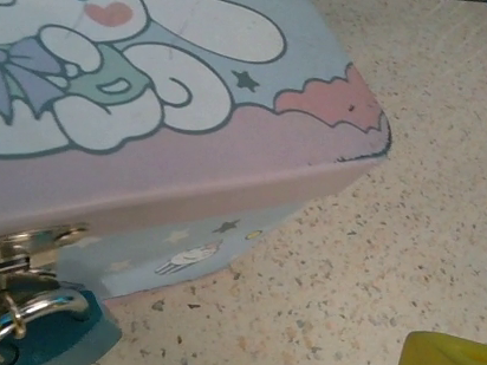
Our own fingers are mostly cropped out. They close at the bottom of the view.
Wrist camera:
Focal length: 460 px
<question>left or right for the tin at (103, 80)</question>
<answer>left</answer>
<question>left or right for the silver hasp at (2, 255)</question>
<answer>left</answer>
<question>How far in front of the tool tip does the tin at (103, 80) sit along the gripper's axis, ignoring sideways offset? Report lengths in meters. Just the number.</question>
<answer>0.006</answer>
